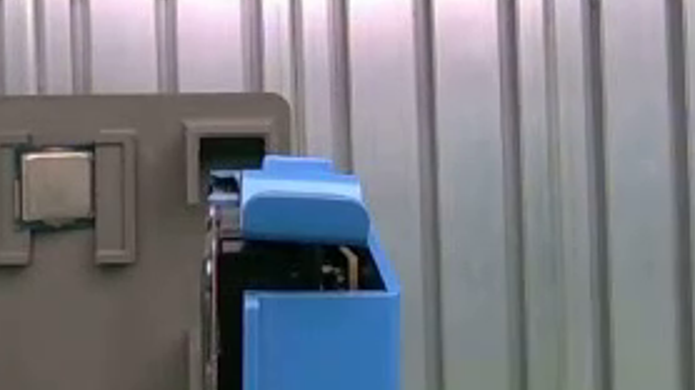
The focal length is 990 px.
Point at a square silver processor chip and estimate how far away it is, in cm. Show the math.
Position in the image: (56, 176)
Opposite edges: (56, 151), (56, 223)
Size in the image = 223 - 151 = 72 px
True size ≈ 3.2 cm
Depth = focal length · true size / size in the image = 990 · 3.2 / 72 = 44.0 cm
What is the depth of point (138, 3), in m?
0.46
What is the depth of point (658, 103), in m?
0.46
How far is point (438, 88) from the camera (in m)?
0.46
